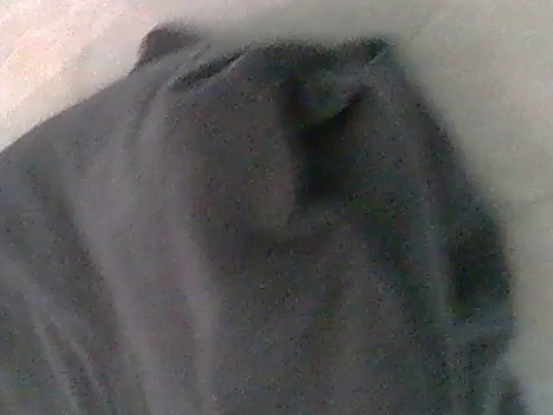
> How far back from the spot at x=416, y=250 is the spot at x=9, y=372 along the optical axis? Give it in mm. Reply in plain English.
The front-to-back separation from the spot at x=416, y=250 back to the spot at x=9, y=372 is 100 mm.
> The spot at x=113, y=86 or the spot at x=309, y=389: which one is nearer the camera? Reply in plain English.
For the spot at x=113, y=86 versus the spot at x=309, y=389, closer to the camera is the spot at x=309, y=389.
> what is distance of the spot at x=330, y=59 to the camera
Give it in mm. Reply in plain English.
Seen from the camera, the spot at x=330, y=59 lies at a depth of 147 mm.
